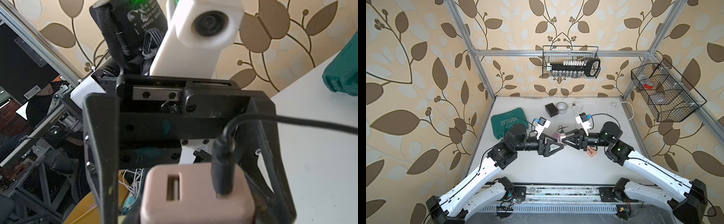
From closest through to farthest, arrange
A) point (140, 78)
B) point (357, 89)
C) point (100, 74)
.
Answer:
1. point (140, 78)
2. point (100, 74)
3. point (357, 89)

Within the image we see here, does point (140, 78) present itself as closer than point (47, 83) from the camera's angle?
Yes

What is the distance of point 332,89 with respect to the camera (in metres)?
0.517

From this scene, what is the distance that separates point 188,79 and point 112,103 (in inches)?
2.39

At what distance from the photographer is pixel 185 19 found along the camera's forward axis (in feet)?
0.438

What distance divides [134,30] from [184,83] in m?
0.082

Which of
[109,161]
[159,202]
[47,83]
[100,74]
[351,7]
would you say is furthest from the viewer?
[47,83]

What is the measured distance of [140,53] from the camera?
226 mm

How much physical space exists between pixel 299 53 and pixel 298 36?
0.186ft

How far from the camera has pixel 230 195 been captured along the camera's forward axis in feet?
0.305

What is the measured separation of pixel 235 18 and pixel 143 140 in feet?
0.370

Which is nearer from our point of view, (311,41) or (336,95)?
(336,95)

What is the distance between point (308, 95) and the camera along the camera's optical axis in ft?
1.885

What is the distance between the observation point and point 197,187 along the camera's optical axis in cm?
9.6

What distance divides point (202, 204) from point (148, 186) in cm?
2.3

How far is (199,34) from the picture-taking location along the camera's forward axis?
143 mm

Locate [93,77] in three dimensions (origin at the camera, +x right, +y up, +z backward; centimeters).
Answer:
(-10.7, 4.2, -28.6)

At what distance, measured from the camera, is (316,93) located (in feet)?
1.828

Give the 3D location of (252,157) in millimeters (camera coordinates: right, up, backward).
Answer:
(54, -30, -162)

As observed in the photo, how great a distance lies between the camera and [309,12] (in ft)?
2.009

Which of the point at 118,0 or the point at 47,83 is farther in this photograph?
the point at 47,83

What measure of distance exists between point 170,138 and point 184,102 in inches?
1.38

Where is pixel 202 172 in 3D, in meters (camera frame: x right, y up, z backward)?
(0.011, -0.024, -0.100)
